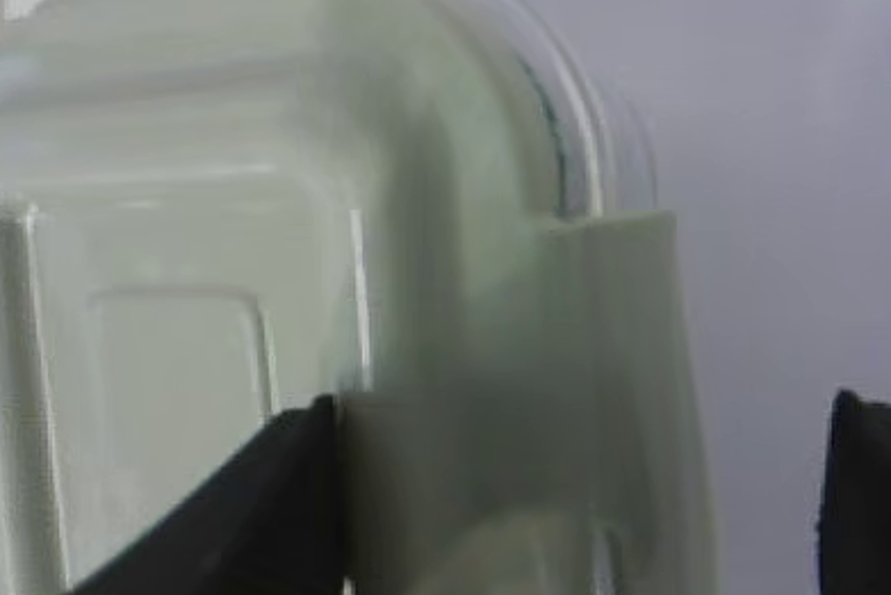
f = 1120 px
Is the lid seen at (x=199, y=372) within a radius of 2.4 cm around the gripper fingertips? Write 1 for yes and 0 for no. 0
